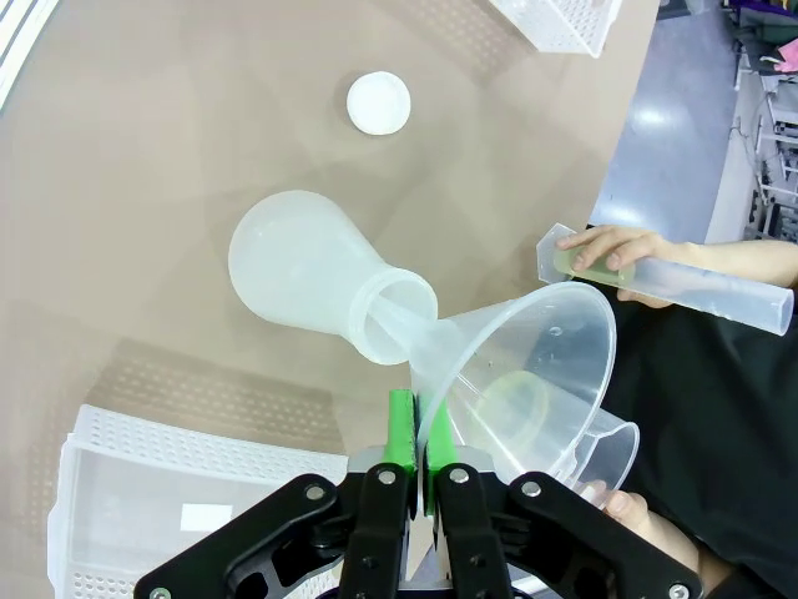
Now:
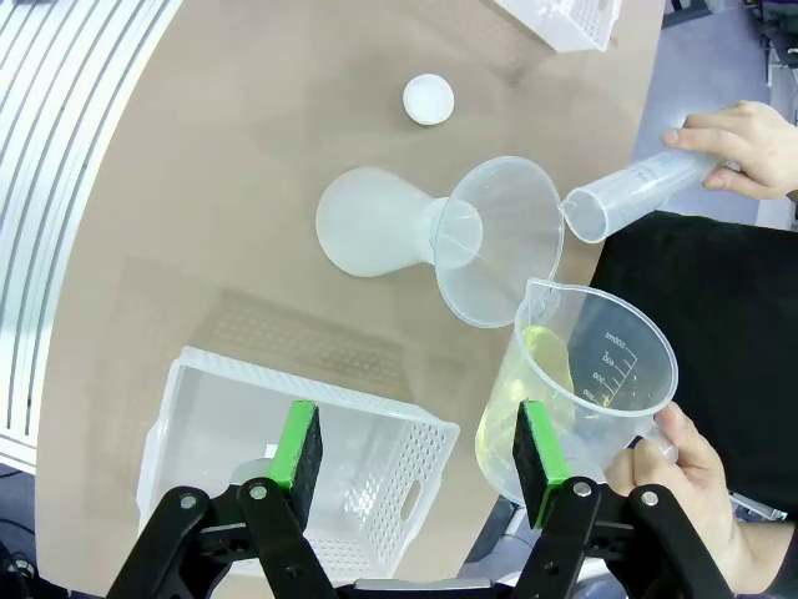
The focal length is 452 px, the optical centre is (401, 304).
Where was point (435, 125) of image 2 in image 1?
[386, 135]
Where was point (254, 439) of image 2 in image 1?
[172, 502]
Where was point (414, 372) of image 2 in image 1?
[347, 422]
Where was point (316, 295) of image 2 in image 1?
[230, 343]
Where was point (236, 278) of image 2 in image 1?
[134, 327]
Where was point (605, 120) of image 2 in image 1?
[583, 132]
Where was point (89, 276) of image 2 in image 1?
out of view
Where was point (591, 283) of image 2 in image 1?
hidden
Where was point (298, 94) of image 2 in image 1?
[213, 94]
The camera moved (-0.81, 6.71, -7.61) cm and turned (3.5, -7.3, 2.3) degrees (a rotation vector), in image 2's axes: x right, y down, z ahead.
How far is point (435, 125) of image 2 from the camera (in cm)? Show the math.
Same point in image 1: (386, 135)
Lens distortion: too large to triangulate
Estimated depth ≈ 45.0 cm
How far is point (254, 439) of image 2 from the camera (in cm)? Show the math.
Same point in image 1: (172, 502)
Lens distortion: too large to triangulate
Estimated depth ≈ 43.3 cm
